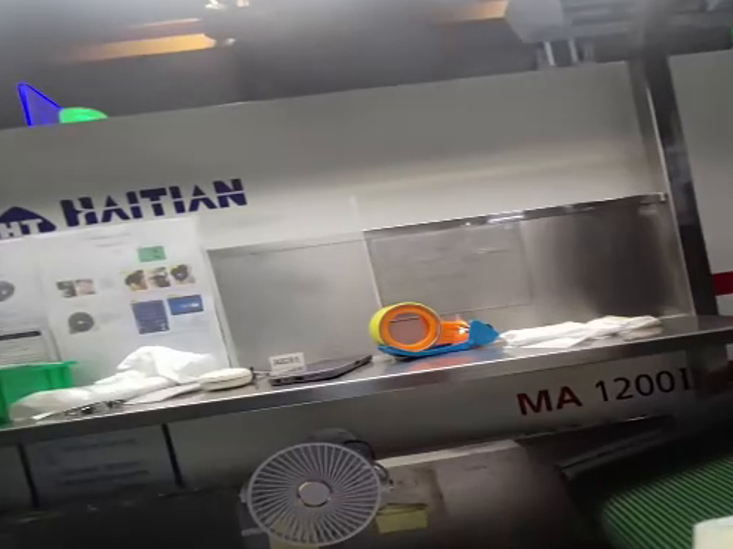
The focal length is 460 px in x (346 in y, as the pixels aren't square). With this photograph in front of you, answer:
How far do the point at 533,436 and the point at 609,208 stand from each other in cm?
48.3

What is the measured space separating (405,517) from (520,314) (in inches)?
16.77

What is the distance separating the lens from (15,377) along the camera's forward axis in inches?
22.61

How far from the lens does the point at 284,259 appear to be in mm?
681

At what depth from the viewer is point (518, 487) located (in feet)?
1.990

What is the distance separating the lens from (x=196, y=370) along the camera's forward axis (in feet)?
1.949

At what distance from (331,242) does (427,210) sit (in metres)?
0.152

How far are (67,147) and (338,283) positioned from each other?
0.487 meters

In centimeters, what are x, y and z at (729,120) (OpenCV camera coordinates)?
(55.9, -31.2, 71.0)

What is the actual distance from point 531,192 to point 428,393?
0.436 m

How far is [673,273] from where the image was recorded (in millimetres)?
638

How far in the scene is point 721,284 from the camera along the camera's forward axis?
641mm

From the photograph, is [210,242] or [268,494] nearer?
[268,494]

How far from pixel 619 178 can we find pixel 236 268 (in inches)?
22.94

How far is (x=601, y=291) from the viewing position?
65.6cm

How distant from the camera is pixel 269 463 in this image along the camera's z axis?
20.15 inches

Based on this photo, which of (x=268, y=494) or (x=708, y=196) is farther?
(x=708, y=196)

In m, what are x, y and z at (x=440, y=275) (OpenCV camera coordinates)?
(0.107, 0.004, 0.660)

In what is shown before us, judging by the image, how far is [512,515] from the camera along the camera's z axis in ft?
1.925

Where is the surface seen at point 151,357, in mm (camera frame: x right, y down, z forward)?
(-274, 145, 621)
